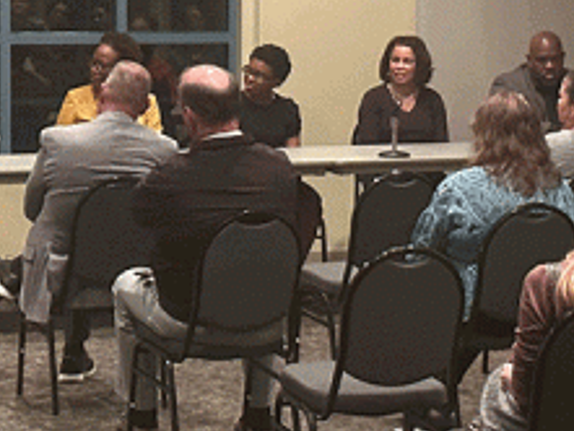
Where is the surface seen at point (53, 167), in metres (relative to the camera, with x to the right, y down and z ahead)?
(-0.84, -0.17, 6.65)

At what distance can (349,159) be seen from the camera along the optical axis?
8305 mm

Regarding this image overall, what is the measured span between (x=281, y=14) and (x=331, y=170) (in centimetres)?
178

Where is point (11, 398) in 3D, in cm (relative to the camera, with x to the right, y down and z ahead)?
(-100, 66, 675)

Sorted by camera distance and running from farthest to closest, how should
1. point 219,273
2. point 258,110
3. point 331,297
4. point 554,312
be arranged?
point 258,110 → point 331,297 → point 219,273 → point 554,312

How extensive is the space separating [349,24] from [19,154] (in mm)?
2035

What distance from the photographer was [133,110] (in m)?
6.81

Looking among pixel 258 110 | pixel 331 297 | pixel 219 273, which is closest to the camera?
pixel 219 273

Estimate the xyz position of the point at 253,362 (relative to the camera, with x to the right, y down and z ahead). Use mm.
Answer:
(-109, 476, 6004)

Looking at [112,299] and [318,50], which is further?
[318,50]

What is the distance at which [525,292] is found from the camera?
4.28 meters

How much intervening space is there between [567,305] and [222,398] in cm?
273

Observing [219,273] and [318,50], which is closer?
[219,273]

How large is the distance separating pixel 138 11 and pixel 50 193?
322cm

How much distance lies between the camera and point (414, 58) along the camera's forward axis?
925 centimetres

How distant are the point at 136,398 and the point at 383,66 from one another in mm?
3730

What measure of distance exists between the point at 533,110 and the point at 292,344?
3.85ft

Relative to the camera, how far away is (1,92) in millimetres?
9520

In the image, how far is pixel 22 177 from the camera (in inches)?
303

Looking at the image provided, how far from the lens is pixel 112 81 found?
680 cm

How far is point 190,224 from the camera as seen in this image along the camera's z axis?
225 inches

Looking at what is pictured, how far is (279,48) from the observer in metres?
9.48

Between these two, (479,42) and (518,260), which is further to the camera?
(479,42)
